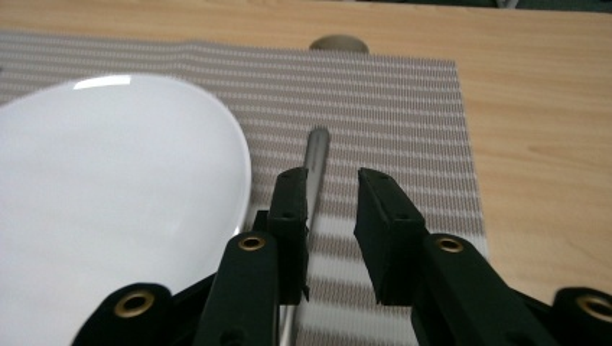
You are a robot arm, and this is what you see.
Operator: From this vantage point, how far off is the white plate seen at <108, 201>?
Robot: 17.7 cm
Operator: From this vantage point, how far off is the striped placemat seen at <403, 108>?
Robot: 21.7 cm
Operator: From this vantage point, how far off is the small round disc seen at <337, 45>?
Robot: 26.6 cm
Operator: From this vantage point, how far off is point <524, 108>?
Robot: 21.3 cm
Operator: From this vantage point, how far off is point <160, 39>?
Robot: 28.3 cm
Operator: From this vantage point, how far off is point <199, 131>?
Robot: 19.9 cm
